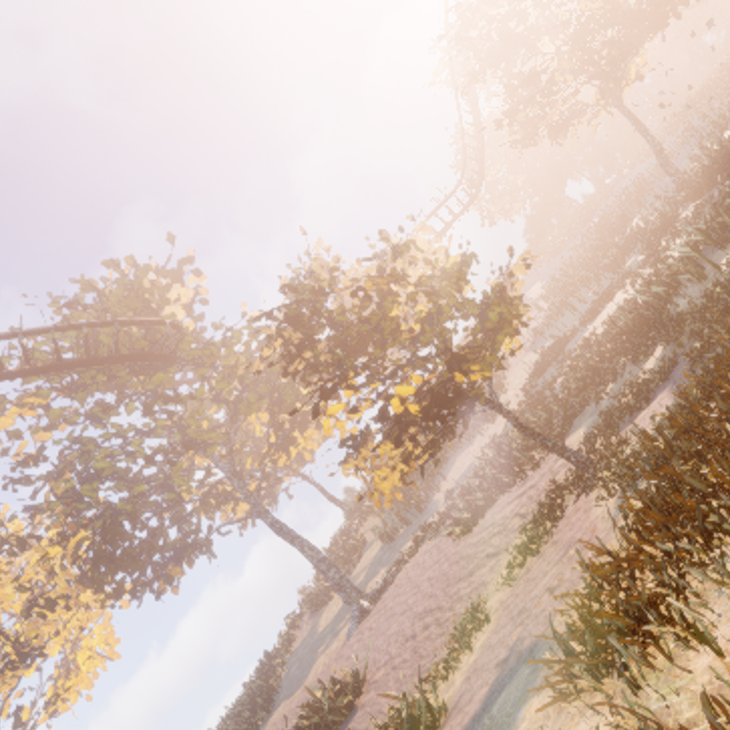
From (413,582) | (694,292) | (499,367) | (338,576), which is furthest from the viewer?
(338,576)

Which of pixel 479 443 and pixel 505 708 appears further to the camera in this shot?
pixel 479 443

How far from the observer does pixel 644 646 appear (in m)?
4.20

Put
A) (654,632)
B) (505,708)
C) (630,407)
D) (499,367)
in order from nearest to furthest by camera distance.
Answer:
(654,632), (505,708), (499,367), (630,407)

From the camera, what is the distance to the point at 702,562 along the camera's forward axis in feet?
13.4

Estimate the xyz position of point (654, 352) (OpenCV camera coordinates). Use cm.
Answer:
(708, -30, 1475)

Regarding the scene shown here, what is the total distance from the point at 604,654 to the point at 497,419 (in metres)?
28.0

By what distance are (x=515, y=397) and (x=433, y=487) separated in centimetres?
613

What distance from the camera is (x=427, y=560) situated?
23197 millimetres

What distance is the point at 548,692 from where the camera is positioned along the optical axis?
19.2ft

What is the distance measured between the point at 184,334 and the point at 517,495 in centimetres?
1689

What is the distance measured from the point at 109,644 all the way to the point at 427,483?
60.1 ft

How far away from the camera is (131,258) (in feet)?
102

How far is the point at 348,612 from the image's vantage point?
102ft

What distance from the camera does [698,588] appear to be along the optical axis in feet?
14.1

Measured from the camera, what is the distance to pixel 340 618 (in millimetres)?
31820

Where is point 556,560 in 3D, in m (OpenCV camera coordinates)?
(3.29, 3.28, 10.62)

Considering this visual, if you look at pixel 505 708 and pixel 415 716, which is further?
pixel 415 716

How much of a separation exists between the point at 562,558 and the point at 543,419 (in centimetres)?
1125

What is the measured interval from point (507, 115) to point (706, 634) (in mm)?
27894

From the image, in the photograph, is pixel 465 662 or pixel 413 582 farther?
pixel 413 582

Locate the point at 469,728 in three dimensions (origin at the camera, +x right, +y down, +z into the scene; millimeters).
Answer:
(1366, 4529, 8078)

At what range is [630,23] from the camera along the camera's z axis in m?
25.1
